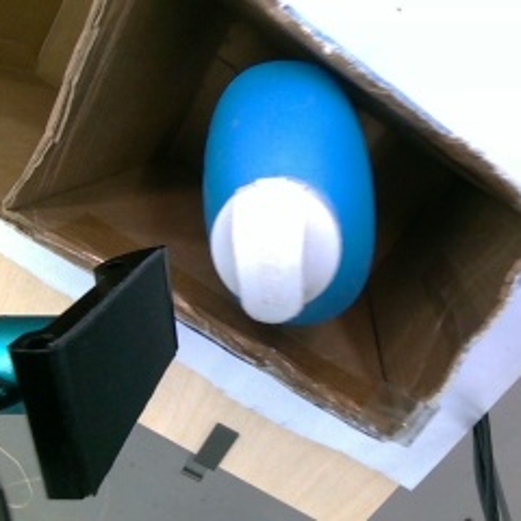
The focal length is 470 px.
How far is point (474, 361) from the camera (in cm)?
34.6
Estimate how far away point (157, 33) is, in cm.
17.5
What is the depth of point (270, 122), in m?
0.130
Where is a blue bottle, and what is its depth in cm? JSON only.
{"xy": [287, 196], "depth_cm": 11.1}
